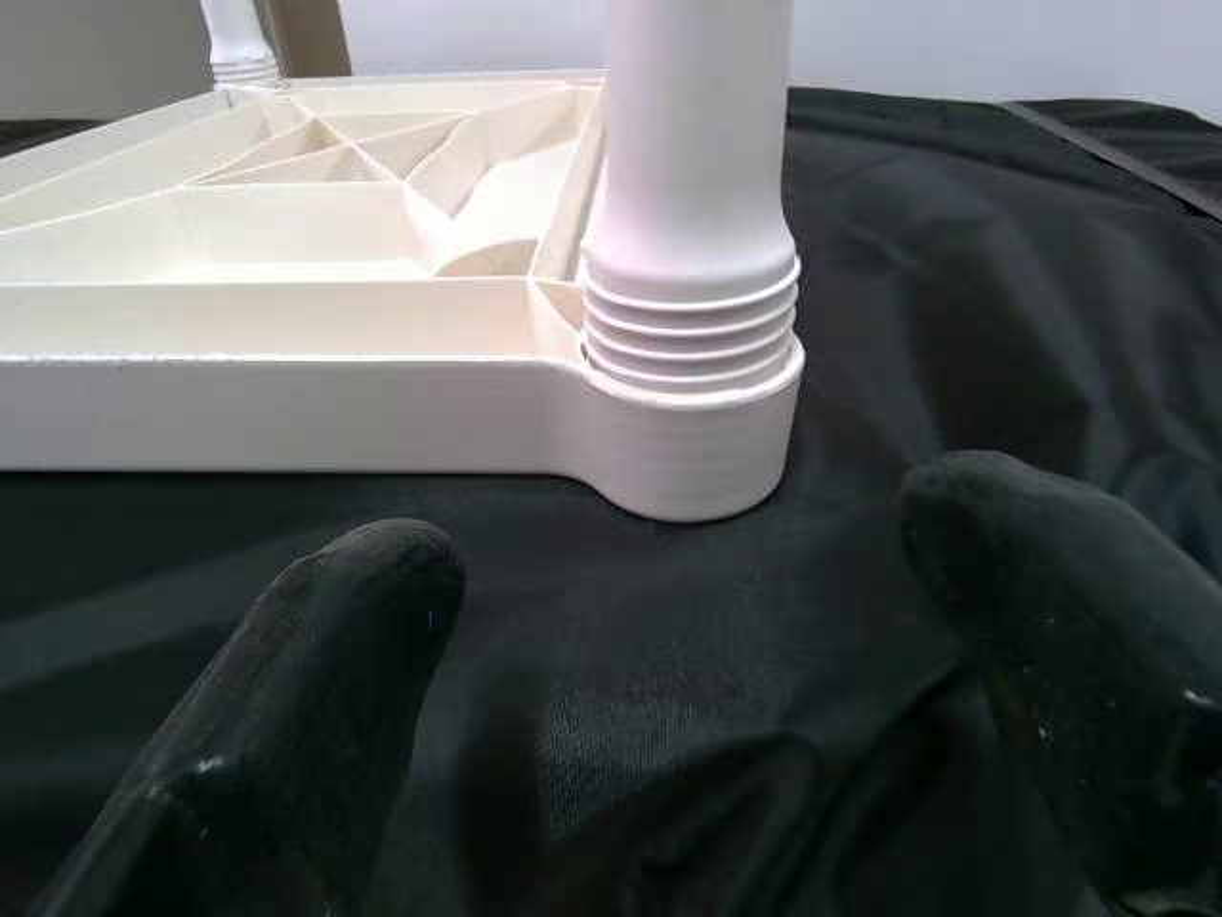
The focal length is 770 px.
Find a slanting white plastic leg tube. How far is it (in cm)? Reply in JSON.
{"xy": [243, 58], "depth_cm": 49.7}
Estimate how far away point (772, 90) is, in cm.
13.2
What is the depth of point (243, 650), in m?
0.067
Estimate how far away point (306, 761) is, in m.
0.063
